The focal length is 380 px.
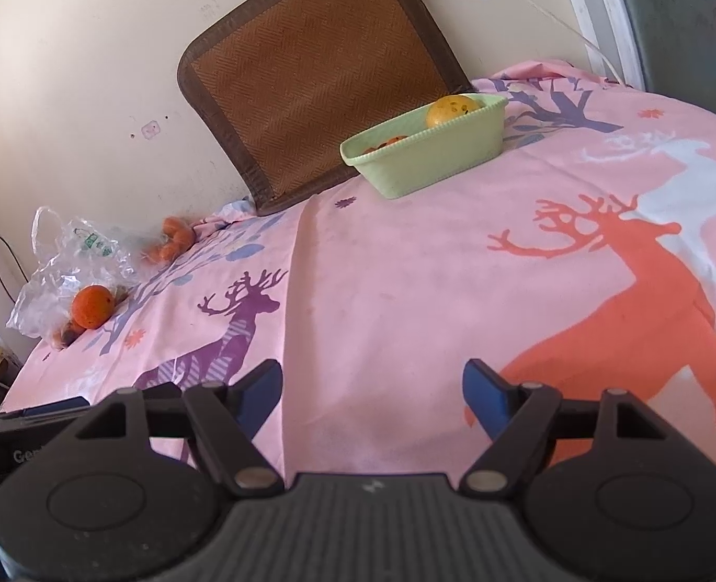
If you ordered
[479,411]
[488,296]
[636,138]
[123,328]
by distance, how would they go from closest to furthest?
[479,411] < [488,296] < [636,138] < [123,328]

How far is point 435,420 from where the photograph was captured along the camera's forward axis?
0.543 feet

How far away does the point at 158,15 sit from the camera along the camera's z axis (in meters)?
0.46

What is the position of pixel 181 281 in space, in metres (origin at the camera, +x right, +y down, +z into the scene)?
(-0.227, -0.011, 0.464)

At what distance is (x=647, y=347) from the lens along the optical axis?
0.447ft

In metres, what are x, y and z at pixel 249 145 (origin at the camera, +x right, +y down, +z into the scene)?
(-0.177, -0.233, 0.582)

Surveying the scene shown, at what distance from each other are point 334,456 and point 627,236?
200mm

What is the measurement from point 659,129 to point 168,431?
0.41 metres

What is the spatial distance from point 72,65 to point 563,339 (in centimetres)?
81.3

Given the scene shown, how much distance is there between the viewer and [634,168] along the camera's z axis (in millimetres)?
227

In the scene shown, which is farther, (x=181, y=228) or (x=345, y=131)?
(x=181, y=228)

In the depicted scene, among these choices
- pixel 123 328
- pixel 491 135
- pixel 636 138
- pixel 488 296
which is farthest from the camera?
pixel 123 328

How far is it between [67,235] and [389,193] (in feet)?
1.85

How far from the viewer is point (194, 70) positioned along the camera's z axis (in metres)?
0.51

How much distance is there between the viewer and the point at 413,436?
0.16 m

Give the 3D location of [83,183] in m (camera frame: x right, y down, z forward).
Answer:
(-0.536, -0.200, 0.600)

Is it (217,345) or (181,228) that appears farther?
(181,228)

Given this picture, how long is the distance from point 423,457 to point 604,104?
0.42 m

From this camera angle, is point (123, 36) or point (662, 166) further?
point (123, 36)

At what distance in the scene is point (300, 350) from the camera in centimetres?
24.0

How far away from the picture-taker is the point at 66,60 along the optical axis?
466 mm

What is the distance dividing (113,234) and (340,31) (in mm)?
487

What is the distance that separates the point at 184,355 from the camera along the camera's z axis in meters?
0.30
